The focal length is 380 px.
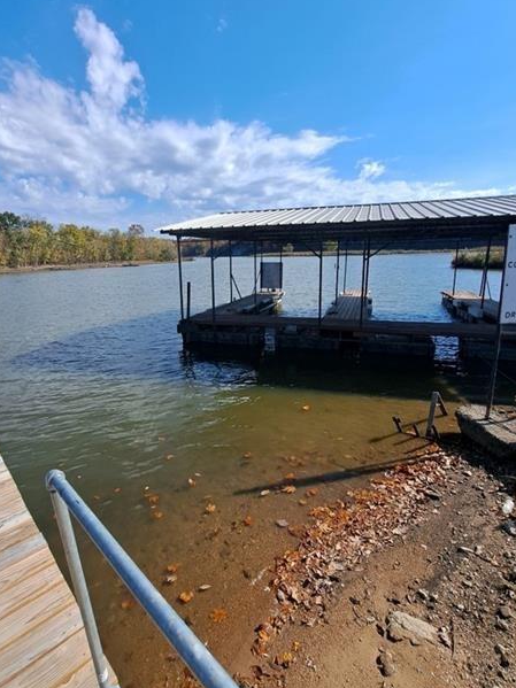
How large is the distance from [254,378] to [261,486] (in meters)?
5.30

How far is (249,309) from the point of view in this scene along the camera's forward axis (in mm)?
16138

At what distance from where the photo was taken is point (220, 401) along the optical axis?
351 inches

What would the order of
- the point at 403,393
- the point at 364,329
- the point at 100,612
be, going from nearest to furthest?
the point at 100,612 → the point at 403,393 → the point at 364,329

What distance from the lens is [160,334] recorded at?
51.9 feet

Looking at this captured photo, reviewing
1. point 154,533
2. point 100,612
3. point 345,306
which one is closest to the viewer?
point 100,612

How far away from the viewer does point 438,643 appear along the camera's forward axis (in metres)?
2.97

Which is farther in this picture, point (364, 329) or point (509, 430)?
point (364, 329)

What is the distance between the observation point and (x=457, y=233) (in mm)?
15182

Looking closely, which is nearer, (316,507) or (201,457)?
(316,507)

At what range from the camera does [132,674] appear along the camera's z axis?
10.3ft

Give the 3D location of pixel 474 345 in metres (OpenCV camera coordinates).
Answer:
(6.59, 0.00, 11.67)

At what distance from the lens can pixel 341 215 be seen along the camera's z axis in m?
11.3

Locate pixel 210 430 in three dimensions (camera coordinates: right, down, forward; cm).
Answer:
(-92, 165, 740)

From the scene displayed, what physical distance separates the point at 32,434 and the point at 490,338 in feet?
39.5

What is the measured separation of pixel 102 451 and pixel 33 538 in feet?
11.9

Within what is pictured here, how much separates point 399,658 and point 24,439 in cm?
698

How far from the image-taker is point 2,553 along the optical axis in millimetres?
3011

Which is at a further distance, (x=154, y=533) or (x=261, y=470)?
(x=261, y=470)

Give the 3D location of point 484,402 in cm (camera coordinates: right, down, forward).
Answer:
(503, 128, 859)

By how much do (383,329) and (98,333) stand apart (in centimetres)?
1153

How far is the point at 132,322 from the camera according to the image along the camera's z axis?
18452 mm

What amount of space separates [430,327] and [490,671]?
1027 cm
